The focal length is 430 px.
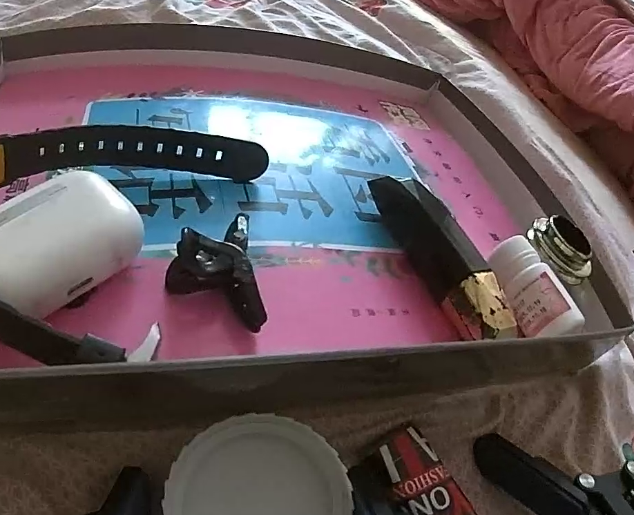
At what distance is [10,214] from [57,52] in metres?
0.165

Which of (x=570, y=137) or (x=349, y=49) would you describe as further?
(x=570, y=137)

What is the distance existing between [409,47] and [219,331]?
0.460 meters

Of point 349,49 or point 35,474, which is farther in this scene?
point 349,49

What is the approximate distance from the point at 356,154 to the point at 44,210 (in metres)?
0.154

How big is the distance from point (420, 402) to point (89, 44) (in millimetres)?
259

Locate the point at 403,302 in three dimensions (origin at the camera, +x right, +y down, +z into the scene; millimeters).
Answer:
(32, 16, 156)

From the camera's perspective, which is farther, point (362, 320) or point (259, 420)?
point (362, 320)

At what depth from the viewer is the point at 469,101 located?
0.279 metres

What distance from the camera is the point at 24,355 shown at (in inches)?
3.75

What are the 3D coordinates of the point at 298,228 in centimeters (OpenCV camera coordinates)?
(-0.7, -1.1, 16.3)

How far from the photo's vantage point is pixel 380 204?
0.596 ft

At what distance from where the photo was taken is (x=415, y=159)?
0.242 m

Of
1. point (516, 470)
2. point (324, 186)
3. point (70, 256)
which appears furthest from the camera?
point (324, 186)

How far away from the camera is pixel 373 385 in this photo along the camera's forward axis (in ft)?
0.379

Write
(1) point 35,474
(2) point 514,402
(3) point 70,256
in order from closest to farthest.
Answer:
(1) point 35,474
(3) point 70,256
(2) point 514,402

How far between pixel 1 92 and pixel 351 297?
0.220 meters

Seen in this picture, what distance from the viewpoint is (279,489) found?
95mm

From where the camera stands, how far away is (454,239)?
155mm

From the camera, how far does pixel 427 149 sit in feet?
0.844

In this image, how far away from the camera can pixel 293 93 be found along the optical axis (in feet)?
0.826

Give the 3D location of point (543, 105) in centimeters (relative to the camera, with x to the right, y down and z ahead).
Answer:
(39.3, -28.5, 63.3)

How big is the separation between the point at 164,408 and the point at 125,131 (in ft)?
0.355
